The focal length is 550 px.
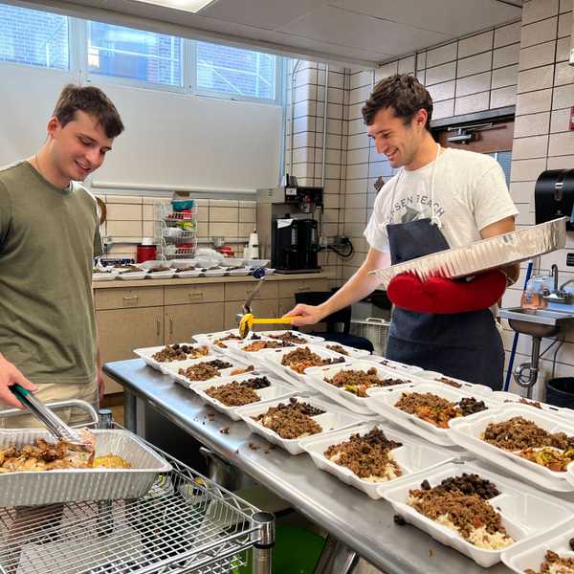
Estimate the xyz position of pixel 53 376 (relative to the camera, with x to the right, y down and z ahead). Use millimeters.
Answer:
(-678, 259, 1605)

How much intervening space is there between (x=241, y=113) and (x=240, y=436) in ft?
14.4

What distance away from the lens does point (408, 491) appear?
1.06 m

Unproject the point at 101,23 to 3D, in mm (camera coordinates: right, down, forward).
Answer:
(-1461, -2080, 4375)

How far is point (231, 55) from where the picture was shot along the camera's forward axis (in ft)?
17.2

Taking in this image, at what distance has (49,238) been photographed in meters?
1.58

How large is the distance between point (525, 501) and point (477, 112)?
3640 millimetres

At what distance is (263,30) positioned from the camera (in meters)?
4.16

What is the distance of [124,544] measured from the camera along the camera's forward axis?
95 centimetres

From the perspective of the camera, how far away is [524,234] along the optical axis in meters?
1.36

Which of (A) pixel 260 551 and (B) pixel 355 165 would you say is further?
(B) pixel 355 165

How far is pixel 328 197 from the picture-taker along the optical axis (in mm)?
5516

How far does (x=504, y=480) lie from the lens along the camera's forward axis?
1.11 m

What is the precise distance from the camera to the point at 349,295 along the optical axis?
2180mm

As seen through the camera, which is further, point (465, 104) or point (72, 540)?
point (465, 104)

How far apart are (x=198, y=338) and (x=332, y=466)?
1.20m

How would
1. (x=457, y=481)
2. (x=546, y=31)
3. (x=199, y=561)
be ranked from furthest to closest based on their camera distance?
(x=546, y=31) → (x=457, y=481) → (x=199, y=561)

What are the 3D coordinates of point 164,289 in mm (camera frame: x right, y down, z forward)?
(-941, 18, 4242)

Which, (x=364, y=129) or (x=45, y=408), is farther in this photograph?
(x=364, y=129)

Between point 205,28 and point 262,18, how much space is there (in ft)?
1.74

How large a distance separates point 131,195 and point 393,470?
405 cm

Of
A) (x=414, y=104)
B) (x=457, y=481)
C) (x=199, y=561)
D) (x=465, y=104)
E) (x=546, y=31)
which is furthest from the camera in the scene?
(x=465, y=104)

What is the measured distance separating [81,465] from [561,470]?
3.01 feet
